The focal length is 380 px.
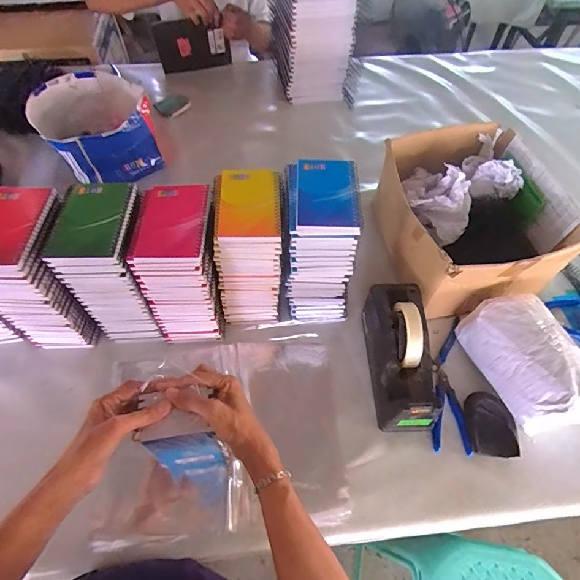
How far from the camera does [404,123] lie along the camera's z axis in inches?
36.24

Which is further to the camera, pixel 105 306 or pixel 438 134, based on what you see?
pixel 438 134

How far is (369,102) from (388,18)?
772 millimetres

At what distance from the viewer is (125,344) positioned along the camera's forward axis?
2.019 feet

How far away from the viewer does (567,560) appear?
1081 millimetres

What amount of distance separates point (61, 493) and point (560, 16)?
2.119 metres

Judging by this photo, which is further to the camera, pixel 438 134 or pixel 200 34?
pixel 200 34

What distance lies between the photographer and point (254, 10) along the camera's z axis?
1052 millimetres

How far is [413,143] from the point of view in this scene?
0.677m

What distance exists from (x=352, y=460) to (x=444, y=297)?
11.05 inches

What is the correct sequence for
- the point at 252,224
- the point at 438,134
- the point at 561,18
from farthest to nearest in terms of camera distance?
the point at 561,18 > the point at 438,134 > the point at 252,224

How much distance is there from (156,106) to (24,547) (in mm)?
835

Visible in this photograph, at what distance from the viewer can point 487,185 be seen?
2.141 feet

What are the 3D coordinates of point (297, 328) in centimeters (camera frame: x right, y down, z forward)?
(1.2, 6.4, 63.4)

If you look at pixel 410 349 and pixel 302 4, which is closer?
pixel 410 349

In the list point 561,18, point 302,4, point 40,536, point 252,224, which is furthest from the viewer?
point 561,18

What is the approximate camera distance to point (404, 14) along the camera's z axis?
4.771 feet

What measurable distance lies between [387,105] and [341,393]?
0.727m

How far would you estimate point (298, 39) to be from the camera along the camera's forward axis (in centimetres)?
82.6

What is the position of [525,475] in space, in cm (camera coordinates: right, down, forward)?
(31.8, 25.0, 51.8)

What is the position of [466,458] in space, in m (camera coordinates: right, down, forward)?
(0.246, 0.235, 0.534)

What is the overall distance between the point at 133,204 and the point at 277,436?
385 millimetres

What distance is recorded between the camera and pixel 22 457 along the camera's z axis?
525mm
